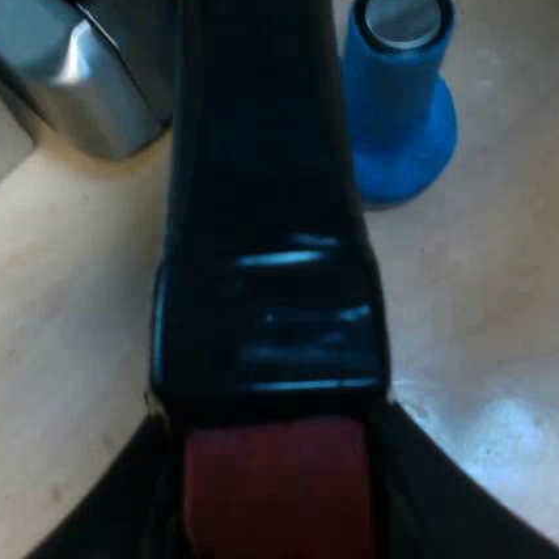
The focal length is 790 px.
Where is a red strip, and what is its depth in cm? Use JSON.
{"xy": [271, 490], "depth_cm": 8.1}
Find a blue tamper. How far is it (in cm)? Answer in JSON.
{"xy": [399, 104], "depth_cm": 21.3}
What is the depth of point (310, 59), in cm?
10.3
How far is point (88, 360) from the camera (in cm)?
24.7
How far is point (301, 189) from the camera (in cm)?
9.4
